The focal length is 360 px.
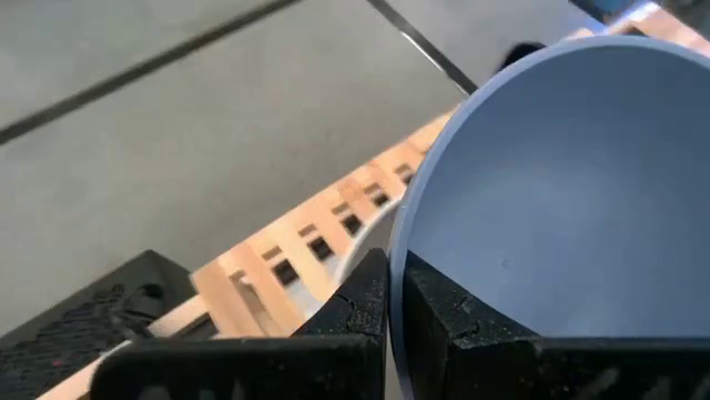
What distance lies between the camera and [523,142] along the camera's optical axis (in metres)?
0.13

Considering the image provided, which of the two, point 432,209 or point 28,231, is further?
point 28,231

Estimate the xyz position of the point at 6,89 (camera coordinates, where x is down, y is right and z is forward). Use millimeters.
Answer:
(-489, -1509, 1526)

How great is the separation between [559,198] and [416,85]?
1.56 meters

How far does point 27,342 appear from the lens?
56.1 centimetres

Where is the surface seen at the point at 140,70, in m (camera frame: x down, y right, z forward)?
(-0.592, -0.971, 1.584)

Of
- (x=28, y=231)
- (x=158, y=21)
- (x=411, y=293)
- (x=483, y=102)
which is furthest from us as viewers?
(x=158, y=21)

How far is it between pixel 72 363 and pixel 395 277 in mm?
678

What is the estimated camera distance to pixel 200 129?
4.817 feet

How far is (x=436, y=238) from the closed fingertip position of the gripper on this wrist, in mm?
24

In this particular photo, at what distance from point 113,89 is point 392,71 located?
1.22 metres

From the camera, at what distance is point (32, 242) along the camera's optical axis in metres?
1.27

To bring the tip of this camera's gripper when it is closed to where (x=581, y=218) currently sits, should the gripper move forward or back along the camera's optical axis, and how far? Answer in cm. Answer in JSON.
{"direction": "forward", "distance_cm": 3.1}

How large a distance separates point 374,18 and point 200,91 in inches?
35.23

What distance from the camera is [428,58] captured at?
1.66 meters

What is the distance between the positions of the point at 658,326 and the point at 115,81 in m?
1.93

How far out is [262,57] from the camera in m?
1.63

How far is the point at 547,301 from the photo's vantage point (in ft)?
0.47

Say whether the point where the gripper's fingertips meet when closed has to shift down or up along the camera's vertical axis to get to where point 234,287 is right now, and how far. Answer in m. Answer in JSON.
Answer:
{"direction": "down", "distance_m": 0.031}

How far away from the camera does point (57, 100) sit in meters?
1.51

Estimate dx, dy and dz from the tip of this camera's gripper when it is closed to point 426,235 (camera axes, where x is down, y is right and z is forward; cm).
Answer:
(-0.8, 1.3, 1.3)

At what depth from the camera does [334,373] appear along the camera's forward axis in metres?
0.04

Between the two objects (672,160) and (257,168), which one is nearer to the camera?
(672,160)

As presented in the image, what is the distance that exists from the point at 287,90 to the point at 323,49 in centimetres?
28.2

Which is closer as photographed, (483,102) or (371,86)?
(483,102)

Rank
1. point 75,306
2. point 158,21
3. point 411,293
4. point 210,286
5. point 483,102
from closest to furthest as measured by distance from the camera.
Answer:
point 411,293 → point 483,102 → point 210,286 → point 75,306 → point 158,21

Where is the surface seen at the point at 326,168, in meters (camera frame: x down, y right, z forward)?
(-0.138, -0.124, 1.411)
